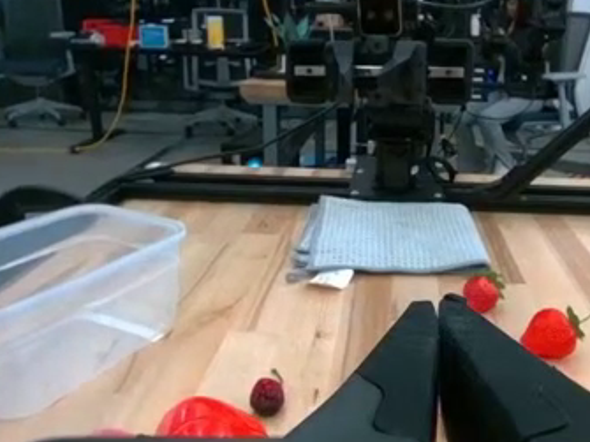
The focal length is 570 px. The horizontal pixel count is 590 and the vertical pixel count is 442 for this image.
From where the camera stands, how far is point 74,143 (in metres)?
4.674

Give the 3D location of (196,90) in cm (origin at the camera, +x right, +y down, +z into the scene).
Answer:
(-77.5, -105.4, 480.2)

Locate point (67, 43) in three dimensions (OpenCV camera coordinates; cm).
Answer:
(-173.9, -138.4, 475.2)

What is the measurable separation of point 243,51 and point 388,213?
3844 mm

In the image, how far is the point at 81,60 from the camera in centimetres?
476.2

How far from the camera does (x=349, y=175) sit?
86.6cm

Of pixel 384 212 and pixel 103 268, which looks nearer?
pixel 103 268

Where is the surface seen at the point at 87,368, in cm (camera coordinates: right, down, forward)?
(-14.2, 10.3, 41.9)

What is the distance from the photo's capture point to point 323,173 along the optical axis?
0.888 metres

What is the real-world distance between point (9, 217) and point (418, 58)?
19.87 inches

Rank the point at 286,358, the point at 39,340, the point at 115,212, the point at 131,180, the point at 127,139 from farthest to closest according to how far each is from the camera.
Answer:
the point at 127,139
the point at 131,180
the point at 115,212
the point at 286,358
the point at 39,340

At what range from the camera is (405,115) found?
704 millimetres

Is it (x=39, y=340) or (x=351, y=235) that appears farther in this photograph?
(x=351, y=235)

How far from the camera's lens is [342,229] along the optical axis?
0.665 m

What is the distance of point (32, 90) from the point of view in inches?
206.52

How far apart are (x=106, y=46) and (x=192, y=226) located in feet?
13.944

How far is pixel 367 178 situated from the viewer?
0.794 meters

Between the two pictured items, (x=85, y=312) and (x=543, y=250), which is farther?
(x=543, y=250)

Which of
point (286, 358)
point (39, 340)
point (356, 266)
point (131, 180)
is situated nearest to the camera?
point (39, 340)

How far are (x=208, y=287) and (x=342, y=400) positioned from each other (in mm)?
506

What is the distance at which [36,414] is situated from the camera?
39.3 centimetres

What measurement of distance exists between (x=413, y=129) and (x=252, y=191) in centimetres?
24.0

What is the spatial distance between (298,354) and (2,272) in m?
0.230
